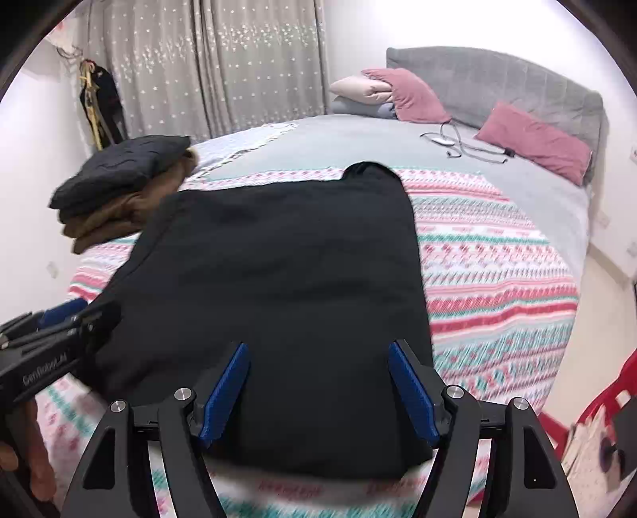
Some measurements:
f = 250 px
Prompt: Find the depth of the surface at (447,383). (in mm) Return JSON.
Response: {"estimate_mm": 171}

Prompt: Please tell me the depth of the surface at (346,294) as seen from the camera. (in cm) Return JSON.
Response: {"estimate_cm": 16}

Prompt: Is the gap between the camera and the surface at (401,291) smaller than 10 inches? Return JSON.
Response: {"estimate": true}

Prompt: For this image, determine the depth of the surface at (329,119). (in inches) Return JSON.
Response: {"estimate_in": 51}

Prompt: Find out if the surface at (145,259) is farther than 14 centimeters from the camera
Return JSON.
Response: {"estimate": true}

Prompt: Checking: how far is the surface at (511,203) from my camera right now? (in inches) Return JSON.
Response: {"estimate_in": 16}

